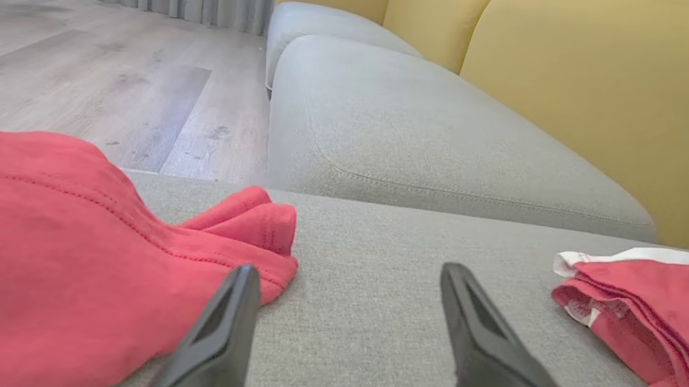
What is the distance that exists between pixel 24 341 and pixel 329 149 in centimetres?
49.7

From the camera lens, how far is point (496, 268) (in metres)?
0.325

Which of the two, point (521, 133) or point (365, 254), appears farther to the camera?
point (521, 133)

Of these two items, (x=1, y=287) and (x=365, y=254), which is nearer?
(x=1, y=287)

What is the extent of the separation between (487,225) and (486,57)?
1.194m

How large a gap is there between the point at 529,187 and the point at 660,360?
1.421ft

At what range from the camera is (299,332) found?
21.8 centimetres

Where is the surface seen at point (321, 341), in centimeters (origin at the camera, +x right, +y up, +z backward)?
(-1.1, -7.1, -21.6)

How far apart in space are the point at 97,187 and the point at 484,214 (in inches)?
20.58

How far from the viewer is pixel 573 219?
653mm

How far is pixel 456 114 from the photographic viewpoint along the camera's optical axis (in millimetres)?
853

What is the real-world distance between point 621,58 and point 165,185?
91.3 cm

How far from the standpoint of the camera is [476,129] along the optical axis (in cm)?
77.3

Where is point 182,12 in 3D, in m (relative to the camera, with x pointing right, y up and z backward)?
(-1.134, 1.261, -3.371)

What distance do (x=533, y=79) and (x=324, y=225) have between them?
1.042 metres

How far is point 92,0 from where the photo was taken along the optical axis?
10.582ft

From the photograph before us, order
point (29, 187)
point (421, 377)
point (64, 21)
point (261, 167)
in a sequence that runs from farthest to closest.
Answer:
point (64, 21)
point (261, 167)
point (421, 377)
point (29, 187)

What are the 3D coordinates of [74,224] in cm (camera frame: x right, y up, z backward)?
(-10.2, -1.2, -17.4)

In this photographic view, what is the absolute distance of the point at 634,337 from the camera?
0.804ft

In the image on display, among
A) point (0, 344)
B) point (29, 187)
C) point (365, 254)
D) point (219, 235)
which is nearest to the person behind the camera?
point (0, 344)

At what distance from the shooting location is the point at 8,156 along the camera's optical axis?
7.11 inches

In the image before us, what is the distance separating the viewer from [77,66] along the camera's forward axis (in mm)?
1818
